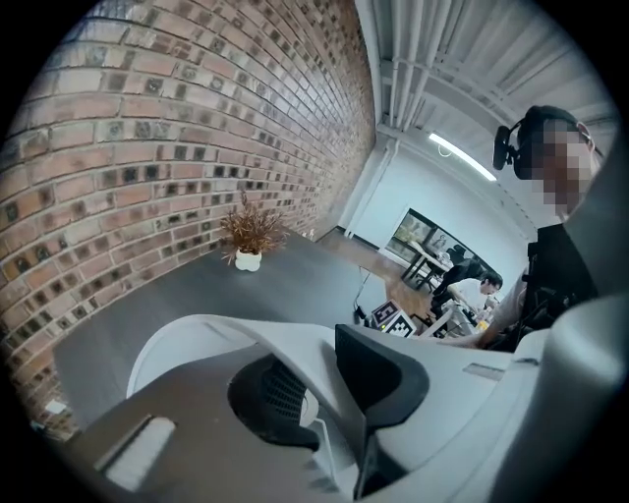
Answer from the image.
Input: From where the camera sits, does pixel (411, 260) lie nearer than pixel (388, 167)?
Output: No
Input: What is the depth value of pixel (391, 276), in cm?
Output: Approximately 281 cm
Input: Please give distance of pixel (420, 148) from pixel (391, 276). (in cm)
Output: Approximately 254 cm
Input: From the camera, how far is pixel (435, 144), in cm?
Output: Approximately 195 cm
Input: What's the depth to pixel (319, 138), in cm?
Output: Approximately 98 cm
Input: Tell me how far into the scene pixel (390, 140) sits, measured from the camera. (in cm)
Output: Approximately 235 cm
